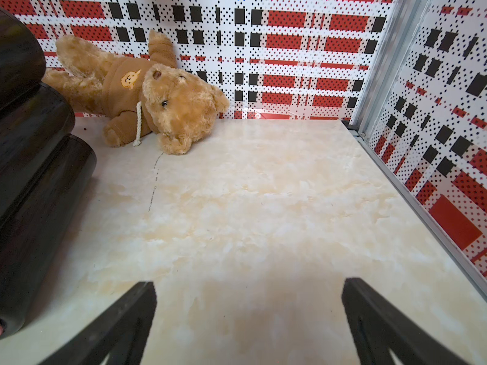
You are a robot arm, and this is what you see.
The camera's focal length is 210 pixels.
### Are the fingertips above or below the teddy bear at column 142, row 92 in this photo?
Below.

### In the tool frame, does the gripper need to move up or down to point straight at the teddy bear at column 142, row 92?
Up.

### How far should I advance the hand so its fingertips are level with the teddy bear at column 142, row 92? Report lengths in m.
About 0.283 metres.

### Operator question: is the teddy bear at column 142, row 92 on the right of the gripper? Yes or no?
No.

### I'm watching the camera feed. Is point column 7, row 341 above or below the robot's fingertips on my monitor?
Below.

